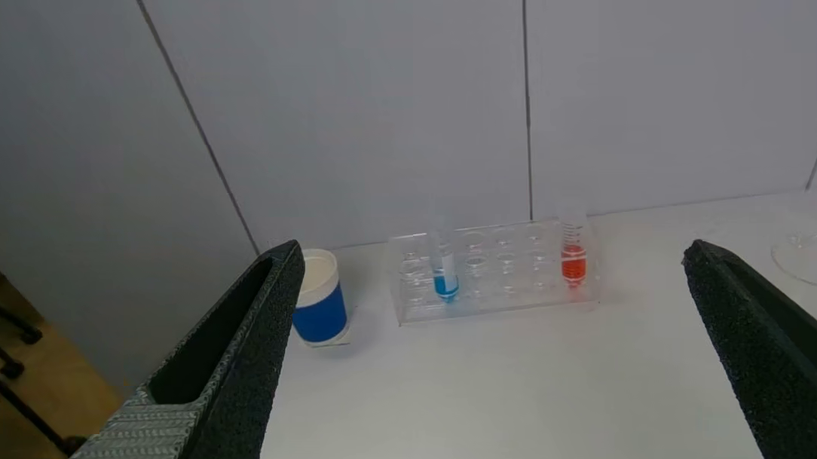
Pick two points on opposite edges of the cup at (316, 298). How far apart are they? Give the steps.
Real span: about 11.3 cm
Edge pixels: (308, 249), (324, 345)
Apparent span = sqrt((324 - 308)^2 + (345 - 249)^2) = 97 px
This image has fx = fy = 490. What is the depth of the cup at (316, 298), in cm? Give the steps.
Distance from the camera = focal length * real span / apparent span = 490 * 11.3 / 97 = 57.1 cm
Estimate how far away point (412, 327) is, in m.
0.571
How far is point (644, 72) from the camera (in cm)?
58.0
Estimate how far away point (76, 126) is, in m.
0.609
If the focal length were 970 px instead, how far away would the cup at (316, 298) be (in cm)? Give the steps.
Distance from the camera = focal length * real span / apparent span = 970 * 11.3 / 97 = 113.0 cm
